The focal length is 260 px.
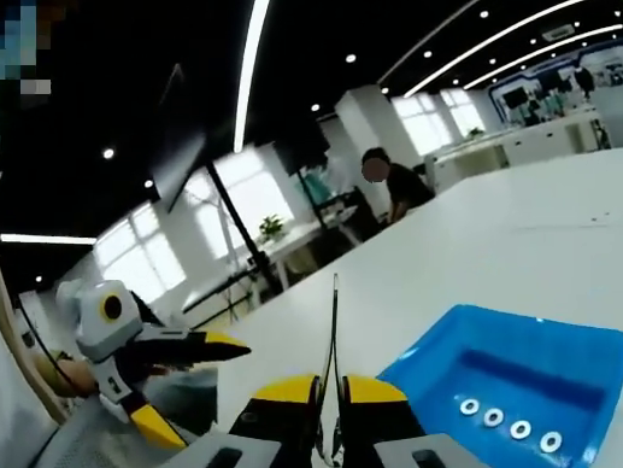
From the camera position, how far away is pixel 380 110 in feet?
12.248

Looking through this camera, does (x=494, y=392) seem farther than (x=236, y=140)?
No

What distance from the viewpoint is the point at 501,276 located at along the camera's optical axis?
0.875 feet

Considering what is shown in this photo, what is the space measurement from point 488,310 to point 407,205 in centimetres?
186.4

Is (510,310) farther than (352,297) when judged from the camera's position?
No

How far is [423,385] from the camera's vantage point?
0.572ft

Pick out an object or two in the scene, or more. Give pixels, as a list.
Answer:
- blue container (540, 358)

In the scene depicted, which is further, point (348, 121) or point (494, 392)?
point (348, 121)

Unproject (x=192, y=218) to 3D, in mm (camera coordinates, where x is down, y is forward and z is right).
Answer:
(-281, 4027, -2050)

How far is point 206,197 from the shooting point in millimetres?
4102

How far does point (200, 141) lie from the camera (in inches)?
27.24

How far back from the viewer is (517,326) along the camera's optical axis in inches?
5.23

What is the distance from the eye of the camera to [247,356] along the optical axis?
433 mm

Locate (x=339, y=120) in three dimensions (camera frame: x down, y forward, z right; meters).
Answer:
(-2.235, 4.598, 0.511)

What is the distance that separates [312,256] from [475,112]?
217.46 inches

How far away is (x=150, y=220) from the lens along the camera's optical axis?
3821mm

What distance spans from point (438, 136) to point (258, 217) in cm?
411.8

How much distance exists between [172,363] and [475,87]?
23.780 feet
